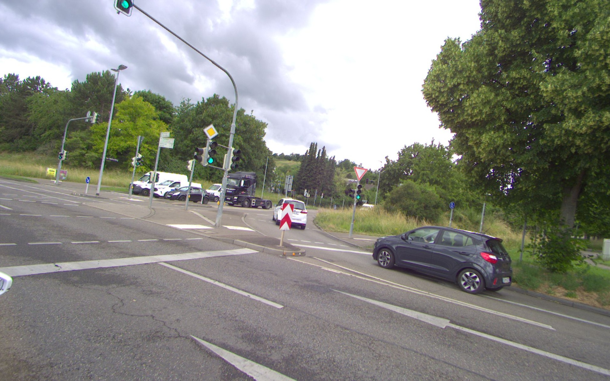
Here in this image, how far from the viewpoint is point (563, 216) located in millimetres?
10320

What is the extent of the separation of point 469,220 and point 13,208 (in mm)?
30079

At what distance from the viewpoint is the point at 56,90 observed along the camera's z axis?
57.0 meters

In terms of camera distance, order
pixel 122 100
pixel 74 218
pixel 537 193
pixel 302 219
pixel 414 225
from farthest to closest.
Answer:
pixel 122 100 > pixel 414 225 > pixel 302 219 > pixel 537 193 > pixel 74 218

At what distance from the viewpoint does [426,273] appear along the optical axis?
8.49 m

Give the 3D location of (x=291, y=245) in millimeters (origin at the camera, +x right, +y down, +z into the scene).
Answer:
(-455, 1398, 9685)

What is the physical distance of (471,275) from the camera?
7478mm

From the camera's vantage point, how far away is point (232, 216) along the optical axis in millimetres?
19099

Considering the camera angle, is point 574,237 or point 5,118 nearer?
point 574,237

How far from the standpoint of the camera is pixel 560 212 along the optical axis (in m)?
10.3

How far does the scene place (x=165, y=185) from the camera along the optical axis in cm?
3013

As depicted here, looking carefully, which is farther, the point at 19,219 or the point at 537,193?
the point at 537,193

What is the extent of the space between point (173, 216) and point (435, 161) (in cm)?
2830

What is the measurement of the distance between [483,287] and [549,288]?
3.67 meters

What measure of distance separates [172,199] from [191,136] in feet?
101

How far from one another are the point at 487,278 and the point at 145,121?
175 feet

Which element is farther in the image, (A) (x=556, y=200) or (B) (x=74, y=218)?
(A) (x=556, y=200)

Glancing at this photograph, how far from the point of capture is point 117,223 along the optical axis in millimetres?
9975

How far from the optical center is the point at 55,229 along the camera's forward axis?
7630mm

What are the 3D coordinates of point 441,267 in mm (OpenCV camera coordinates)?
(3480, 1693, 8090)

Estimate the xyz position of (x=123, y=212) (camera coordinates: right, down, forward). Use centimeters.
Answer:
(-766, 54, 1315)

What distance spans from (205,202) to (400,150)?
99.4 ft

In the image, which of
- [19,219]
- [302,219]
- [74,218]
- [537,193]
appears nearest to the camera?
[19,219]
